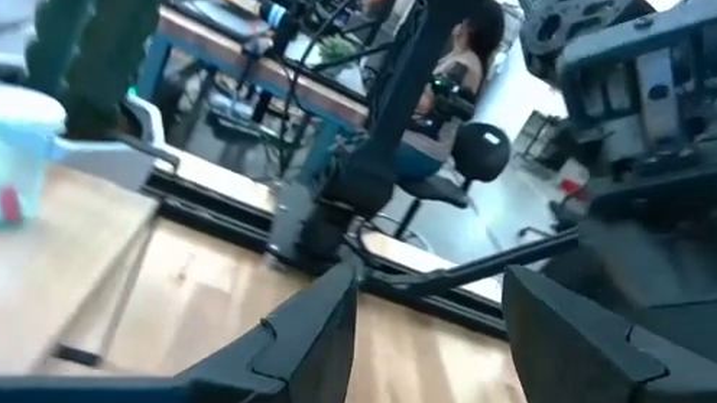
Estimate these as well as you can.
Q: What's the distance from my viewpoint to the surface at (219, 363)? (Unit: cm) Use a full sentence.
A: Relative to the camera, the surface at (219, 363) sits at a depth of 6.3 centimeters.
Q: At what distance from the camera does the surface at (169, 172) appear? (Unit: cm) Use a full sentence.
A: Seen from the camera, the surface at (169, 172) lies at a depth of 61.2 centimeters.
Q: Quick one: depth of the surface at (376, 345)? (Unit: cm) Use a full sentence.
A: The distance from the camera to the surface at (376, 345) is 52.0 centimeters.
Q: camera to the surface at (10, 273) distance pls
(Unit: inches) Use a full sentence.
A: The surface at (10, 273) lies at roughly 8.3 inches from the camera.
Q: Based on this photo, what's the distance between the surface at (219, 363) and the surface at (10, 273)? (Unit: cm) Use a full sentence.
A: The distance of the surface at (219, 363) from the surface at (10, 273) is about 19.7 centimeters.
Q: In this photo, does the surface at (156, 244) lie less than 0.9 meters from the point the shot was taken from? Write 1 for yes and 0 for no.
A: 1
